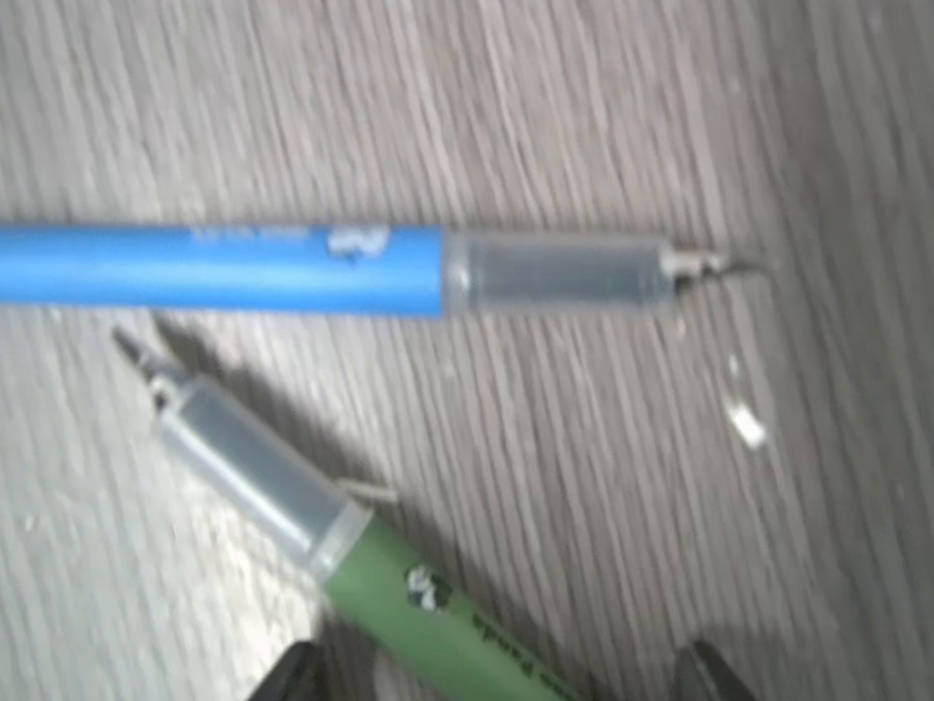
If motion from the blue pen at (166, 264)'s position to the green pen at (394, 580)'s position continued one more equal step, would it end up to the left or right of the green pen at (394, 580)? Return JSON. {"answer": "right"}
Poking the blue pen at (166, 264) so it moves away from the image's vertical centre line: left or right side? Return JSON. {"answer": "right"}
